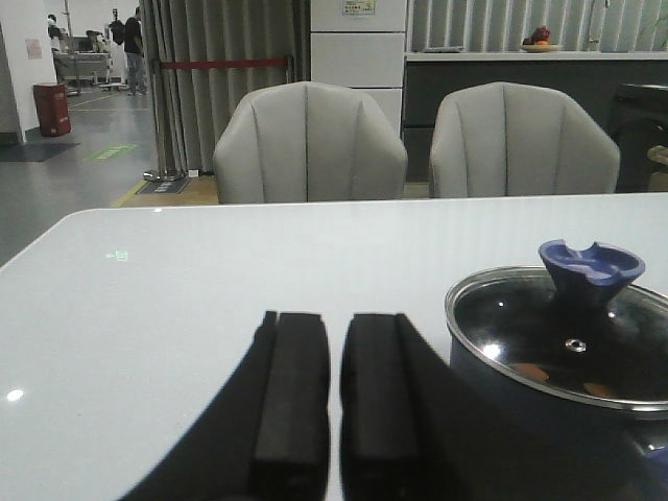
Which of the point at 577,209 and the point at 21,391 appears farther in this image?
the point at 577,209

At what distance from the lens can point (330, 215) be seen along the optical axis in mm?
830

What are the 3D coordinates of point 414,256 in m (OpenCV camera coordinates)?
(0.106, 0.038, 0.676)

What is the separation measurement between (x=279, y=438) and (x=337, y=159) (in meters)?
1.311

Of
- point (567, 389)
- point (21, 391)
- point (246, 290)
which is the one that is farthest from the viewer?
point (246, 290)

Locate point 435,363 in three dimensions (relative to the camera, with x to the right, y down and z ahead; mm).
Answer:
(18, 24, 92)

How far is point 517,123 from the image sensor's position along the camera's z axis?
4.524 ft

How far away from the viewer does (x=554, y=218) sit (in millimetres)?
820

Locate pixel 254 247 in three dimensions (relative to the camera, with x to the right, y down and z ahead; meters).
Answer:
(-0.111, 0.028, 0.703)

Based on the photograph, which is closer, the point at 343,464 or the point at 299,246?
the point at 343,464

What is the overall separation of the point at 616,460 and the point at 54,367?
0.429 meters

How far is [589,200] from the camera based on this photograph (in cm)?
90.9

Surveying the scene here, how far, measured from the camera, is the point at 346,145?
136.0cm

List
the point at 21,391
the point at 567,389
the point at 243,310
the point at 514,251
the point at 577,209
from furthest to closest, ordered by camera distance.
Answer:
1. the point at 577,209
2. the point at 514,251
3. the point at 243,310
4. the point at 21,391
5. the point at 567,389

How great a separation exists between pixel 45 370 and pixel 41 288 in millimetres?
174

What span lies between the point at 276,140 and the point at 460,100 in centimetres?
50.1

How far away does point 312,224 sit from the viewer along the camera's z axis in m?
0.788

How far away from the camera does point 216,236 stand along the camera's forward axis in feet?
2.441

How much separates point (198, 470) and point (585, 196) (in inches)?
38.84

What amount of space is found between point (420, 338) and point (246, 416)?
0.127 feet

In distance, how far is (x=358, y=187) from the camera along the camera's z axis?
53.30 inches

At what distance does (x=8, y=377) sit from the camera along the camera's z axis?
0.435 m

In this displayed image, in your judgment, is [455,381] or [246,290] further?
[246,290]
